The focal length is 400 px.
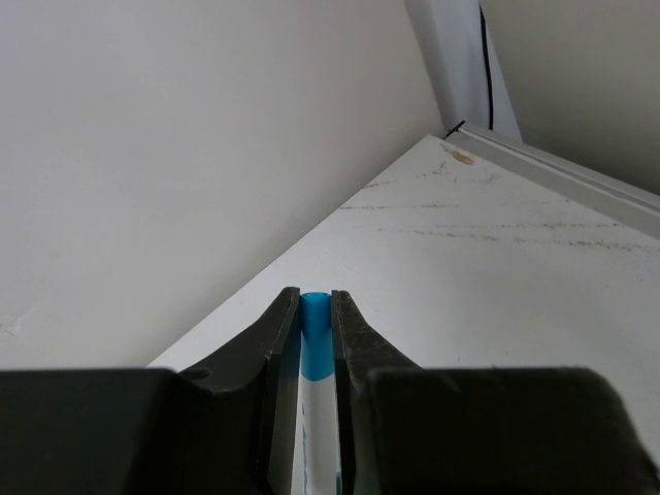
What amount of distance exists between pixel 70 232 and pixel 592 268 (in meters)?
0.400

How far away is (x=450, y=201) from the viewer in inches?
14.71

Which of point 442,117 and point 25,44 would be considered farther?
point 442,117

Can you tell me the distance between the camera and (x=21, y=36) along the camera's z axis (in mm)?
251

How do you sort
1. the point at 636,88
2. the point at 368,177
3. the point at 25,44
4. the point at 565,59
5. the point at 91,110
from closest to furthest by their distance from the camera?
the point at 25,44 → the point at 91,110 → the point at 636,88 → the point at 565,59 → the point at 368,177

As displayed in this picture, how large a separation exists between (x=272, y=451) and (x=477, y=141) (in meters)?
0.413

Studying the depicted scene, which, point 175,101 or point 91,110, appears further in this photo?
point 175,101

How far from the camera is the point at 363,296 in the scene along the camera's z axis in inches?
13.73

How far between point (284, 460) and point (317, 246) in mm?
315

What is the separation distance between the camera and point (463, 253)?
0.336m

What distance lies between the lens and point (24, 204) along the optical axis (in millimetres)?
295

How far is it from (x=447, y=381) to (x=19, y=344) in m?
0.421

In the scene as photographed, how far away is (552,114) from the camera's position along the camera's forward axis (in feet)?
1.383

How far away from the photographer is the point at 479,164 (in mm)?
386

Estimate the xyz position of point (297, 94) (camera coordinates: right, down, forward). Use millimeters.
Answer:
(-32, -144, 363)

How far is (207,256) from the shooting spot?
39.3cm

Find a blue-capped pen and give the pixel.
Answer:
(317,341)

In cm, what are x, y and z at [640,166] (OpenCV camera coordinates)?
(27.8, -7.8, 35.9)
